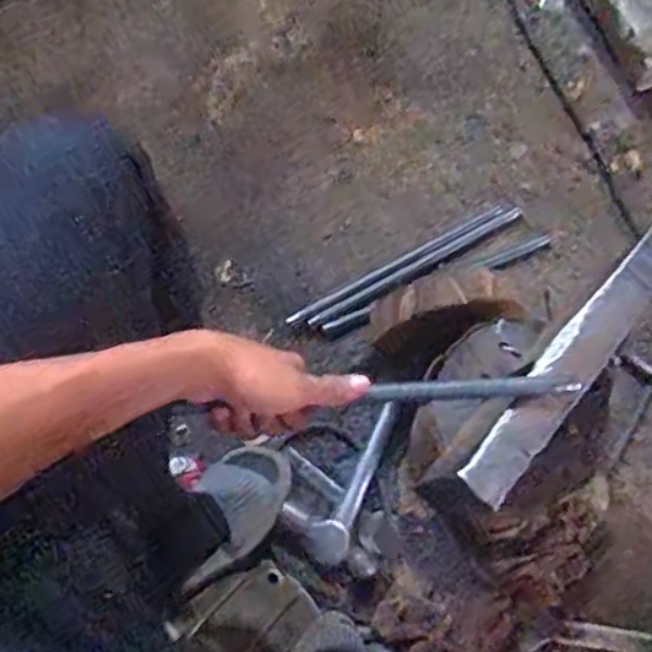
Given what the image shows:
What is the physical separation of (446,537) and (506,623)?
0.389ft

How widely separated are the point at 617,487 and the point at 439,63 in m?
0.673

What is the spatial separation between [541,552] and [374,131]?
2.063 ft

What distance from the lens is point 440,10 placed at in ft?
3.710

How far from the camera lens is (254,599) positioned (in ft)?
2.596

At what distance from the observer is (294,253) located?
1005 mm

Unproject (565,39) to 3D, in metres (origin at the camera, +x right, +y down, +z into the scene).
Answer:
(0.360, -0.430, 1.073)

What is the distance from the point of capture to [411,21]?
112.7 centimetres

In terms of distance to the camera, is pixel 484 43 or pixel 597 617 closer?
pixel 597 617

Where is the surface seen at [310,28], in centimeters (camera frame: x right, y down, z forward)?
(-2.4, -46.3, 112.2)

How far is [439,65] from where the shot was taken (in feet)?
3.615

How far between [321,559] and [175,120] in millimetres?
643

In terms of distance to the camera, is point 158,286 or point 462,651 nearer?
point 462,651

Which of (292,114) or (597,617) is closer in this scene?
(597,617)

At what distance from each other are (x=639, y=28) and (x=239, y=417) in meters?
0.858

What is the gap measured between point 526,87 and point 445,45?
143 mm

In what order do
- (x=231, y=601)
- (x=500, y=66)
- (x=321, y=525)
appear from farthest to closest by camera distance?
1. (x=500, y=66)
2. (x=321, y=525)
3. (x=231, y=601)

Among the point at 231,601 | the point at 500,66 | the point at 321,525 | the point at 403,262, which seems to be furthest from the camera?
the point at 500,66

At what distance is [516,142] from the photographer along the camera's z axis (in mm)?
1054

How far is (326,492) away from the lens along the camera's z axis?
921 millimetres

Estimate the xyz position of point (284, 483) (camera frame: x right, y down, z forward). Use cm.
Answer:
(-5.0, 19.2, 87.4)

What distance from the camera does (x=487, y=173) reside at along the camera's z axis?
103.7cm

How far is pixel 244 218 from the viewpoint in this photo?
1.025 metres
